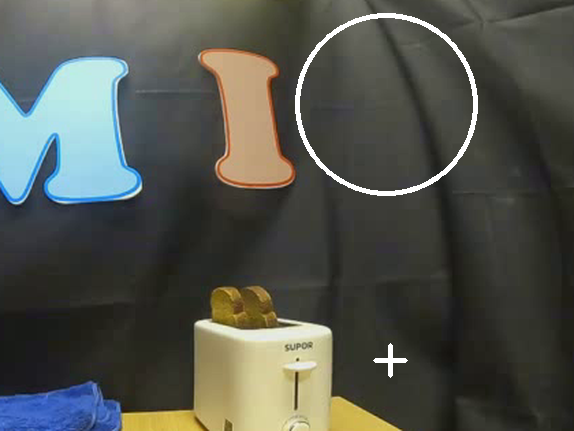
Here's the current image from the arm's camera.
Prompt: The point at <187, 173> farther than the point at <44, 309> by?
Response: Just about 13.9cm.

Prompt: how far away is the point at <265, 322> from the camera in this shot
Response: It's about 52.8cm away.

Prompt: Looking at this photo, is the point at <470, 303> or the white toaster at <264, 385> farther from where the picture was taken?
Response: It's the point at <470, 303>.

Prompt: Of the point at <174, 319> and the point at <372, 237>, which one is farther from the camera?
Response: The point at <372, 237> lies farther out.

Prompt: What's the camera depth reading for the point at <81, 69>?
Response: I'd estimate 65.9cm.

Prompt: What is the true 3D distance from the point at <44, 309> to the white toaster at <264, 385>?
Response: My estimate is 35.8cm.

